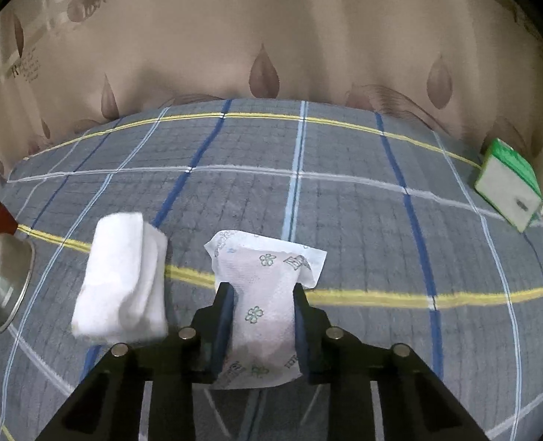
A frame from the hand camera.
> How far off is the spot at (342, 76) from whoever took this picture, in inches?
Approximately 10.2 inches.
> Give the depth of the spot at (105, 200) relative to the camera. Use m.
Approximately 0.190 meters.
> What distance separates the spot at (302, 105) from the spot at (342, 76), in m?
Approximately 0.074 meters.
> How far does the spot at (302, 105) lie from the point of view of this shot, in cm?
Approximately 28.3 centimeters.
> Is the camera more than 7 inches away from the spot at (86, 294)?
No.
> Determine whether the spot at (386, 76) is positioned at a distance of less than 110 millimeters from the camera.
No.
